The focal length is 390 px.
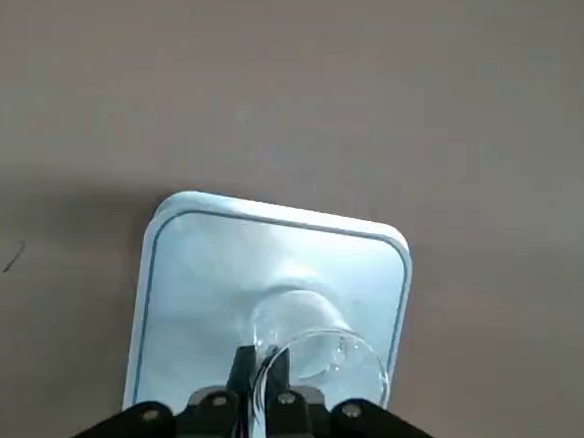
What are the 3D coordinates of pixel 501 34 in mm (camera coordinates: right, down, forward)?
(132, -116, 249)

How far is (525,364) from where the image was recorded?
268 millimetres

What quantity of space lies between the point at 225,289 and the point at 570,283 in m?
0.236

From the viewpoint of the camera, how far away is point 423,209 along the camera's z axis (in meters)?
0.249

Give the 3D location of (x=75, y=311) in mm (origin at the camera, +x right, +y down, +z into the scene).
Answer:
(-125, 53, 222)

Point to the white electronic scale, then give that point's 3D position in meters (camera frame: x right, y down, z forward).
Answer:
(206,276), at (-0.043, 0.029, 0.198)

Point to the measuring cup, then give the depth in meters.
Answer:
(337, 362), 0.208 meters

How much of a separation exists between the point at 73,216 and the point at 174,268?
0.240ft

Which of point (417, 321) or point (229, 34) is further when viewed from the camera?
point (417, 321)

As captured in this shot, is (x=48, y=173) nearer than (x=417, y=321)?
Yes

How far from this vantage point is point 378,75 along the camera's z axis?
0.784 ft

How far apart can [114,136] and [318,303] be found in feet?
0.479

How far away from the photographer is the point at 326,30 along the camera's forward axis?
0.233 meters

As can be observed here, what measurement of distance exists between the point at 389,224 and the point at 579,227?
0.136m

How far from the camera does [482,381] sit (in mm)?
264

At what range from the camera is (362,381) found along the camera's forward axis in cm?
21.1

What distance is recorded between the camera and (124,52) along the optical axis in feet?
0.710

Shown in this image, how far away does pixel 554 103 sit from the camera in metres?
0.258
